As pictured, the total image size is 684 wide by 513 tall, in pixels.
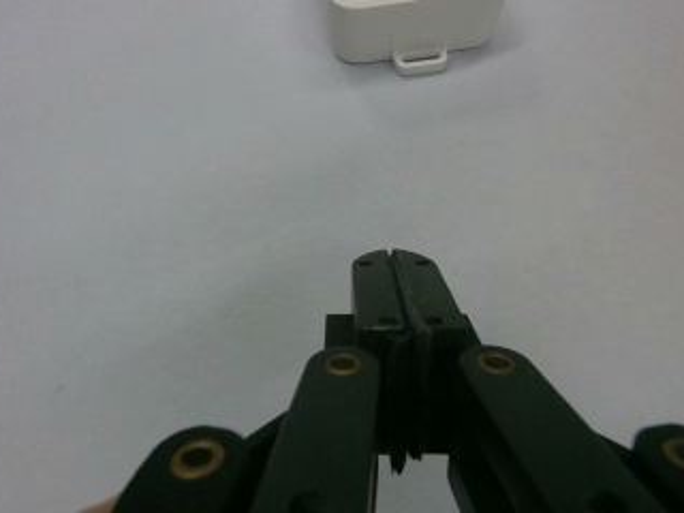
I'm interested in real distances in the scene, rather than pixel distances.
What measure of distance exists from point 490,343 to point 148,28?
0.658 ft

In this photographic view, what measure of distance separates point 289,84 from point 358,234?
0.249 feet

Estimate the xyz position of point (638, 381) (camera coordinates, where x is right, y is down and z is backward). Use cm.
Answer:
(9.0, 3.8, -13.8)

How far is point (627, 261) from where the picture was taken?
154 millimetres

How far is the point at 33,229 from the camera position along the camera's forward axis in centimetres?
17.2

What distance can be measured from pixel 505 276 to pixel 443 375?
85mm

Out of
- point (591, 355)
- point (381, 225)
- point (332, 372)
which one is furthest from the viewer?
point (381, 225)

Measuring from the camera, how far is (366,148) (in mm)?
178

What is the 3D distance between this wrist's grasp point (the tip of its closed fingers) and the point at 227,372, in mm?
65

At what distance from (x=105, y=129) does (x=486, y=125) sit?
6.02 inches

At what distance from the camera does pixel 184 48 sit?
0.207 meters

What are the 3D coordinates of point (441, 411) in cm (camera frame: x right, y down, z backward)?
(1.7, 2.7, -7.9)

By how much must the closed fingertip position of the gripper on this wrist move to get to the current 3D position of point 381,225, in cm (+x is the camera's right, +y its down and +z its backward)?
(0.2, -1.9, -5.1)

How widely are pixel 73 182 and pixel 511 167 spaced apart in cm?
16.7

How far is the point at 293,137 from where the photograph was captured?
0.598 feet

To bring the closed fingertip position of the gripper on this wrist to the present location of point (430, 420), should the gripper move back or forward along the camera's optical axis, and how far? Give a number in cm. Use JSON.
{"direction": "back", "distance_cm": 3.4}

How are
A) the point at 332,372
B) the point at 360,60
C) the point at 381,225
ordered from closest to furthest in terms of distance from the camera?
the point at 332,372 → the point at 381,225 → the point at 360,60

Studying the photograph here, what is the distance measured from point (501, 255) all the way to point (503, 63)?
8.9 centimetres

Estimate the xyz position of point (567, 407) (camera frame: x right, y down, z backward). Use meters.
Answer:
(0.030, 0.020, -0.062)

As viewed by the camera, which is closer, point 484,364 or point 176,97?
point 484,364

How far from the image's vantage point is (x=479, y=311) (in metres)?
0.150

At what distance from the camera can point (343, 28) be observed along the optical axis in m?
0.180

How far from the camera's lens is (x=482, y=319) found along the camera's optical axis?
0.149m

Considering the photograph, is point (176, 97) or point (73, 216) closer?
point (73, 216)

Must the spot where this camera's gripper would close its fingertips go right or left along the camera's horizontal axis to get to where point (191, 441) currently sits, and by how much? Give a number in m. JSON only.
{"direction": "left", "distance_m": 0.032}

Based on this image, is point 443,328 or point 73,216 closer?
point 443,328

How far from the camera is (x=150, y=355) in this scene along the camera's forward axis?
5.88 inches
